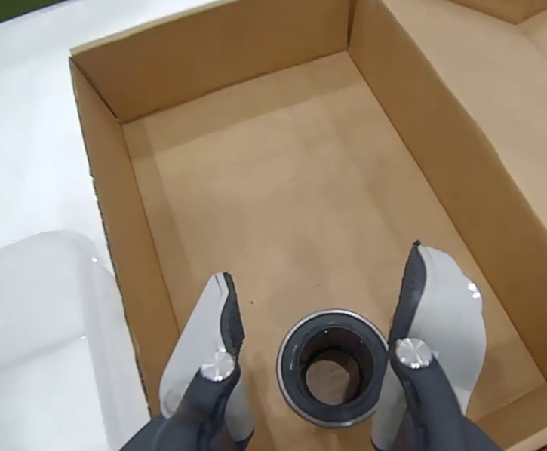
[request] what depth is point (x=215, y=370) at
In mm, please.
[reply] 87 mm.
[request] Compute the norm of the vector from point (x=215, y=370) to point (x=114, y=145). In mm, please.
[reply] 235 mm.
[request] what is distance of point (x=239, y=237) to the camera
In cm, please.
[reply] 26.1 cm.
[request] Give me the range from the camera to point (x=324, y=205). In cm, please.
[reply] 26.4 cm.
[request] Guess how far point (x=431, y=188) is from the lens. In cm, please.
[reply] 25.8 cm.
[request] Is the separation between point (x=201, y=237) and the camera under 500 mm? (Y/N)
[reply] Y.
